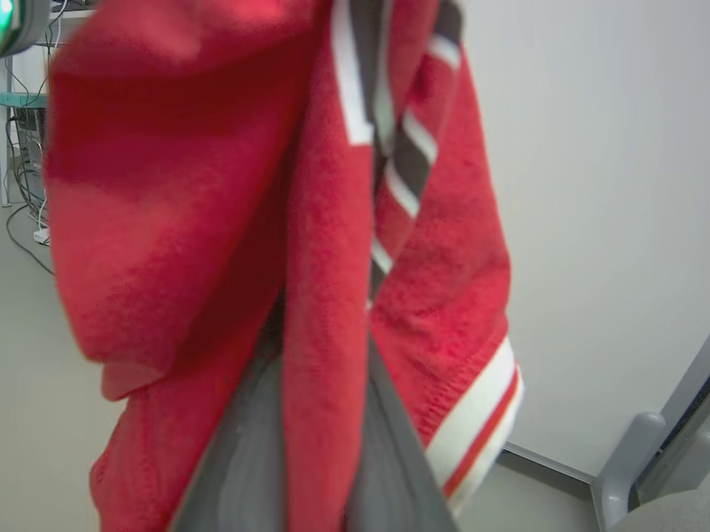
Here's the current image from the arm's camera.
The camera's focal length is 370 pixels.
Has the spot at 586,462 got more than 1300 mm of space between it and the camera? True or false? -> False.
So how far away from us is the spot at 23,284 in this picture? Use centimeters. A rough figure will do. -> Around 98 cm.
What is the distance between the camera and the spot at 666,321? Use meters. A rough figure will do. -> Around 0.54 m.
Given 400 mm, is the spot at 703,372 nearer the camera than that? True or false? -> False.
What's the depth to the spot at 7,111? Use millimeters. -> Around 1246 mm.
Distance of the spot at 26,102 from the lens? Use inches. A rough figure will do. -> Around 47 in.
